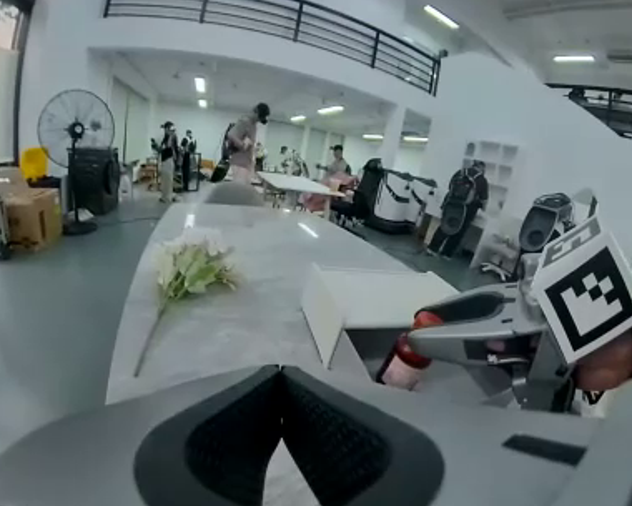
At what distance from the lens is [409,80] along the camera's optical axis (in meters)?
4.252

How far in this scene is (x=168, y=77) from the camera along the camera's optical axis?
12.313 feet

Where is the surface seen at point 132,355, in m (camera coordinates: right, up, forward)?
(-0.206, -0.120, 0.231)

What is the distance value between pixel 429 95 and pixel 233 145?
4112 mm

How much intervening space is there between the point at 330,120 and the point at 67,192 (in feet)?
16.807

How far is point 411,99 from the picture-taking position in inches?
171.04

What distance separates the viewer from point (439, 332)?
0.681 ft

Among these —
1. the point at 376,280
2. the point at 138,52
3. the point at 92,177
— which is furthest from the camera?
the point at 138,52

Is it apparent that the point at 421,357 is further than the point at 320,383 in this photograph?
Yes

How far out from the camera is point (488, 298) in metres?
0.229

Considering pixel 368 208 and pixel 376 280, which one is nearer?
pixel 376 280

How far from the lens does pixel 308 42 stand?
3.357m

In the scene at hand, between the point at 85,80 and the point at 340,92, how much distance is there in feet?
13.839

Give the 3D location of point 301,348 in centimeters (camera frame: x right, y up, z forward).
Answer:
(-1.7, -12.9, 32.7)

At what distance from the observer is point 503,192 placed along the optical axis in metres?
3.319

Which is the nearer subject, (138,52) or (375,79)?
(138,52)

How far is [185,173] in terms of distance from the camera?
4476 mm

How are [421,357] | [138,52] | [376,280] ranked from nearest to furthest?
[421,357] < [376,280] < [138,52]

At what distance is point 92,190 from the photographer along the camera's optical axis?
2.282m

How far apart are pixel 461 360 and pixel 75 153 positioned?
3504 millimetres

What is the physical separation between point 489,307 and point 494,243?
156.44 inches

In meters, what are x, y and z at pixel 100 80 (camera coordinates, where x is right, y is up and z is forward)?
(-3.272, 2.721, 2.565)

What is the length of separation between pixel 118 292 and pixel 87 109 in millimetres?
1935
